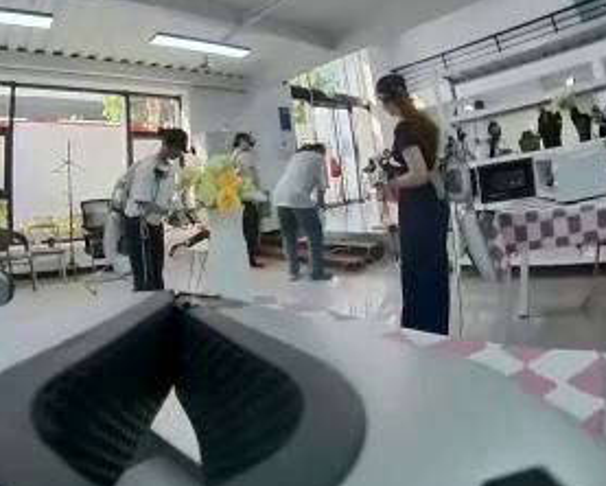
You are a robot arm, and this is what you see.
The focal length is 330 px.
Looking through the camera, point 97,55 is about 10.5 ft away.
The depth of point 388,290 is 10.8 ft.
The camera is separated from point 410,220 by 5.9 ft.
